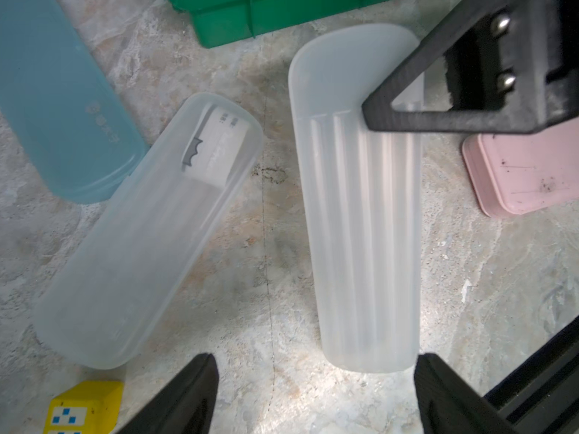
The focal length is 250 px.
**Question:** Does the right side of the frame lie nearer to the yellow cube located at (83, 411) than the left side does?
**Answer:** no

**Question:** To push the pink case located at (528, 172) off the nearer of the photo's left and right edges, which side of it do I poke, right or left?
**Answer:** left

